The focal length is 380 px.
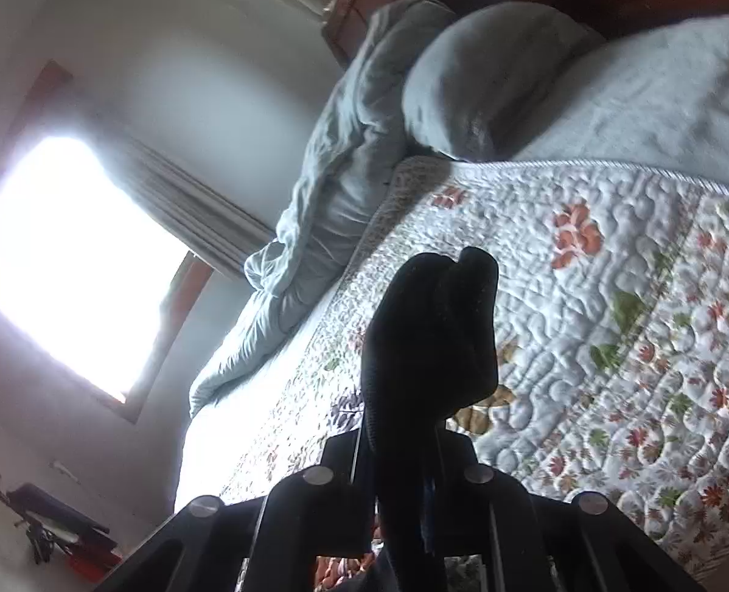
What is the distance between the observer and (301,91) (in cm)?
202.4

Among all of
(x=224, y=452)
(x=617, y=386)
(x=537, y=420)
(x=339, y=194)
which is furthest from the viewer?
(x=224, y=452)

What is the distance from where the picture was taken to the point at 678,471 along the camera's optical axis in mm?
145

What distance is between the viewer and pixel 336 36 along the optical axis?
140.4cm

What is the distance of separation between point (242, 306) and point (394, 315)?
2.293 m

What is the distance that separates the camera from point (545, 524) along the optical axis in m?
0.060

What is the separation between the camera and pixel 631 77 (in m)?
0.353

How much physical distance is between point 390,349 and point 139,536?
135.66 inches

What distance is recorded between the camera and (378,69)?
0.754 m

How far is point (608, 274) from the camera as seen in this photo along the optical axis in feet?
0.864

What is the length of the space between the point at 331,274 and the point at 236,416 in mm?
646

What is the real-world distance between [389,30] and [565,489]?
964mm

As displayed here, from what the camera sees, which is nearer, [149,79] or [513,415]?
[513,415]

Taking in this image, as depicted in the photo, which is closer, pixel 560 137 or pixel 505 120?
pixel 560 137

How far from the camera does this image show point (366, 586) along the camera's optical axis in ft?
0.902

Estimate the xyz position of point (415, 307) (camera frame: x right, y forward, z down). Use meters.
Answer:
(0.013, 0.095, 0.003)

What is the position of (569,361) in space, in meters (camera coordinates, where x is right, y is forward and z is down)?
(0.161, 0.261, 0.051)
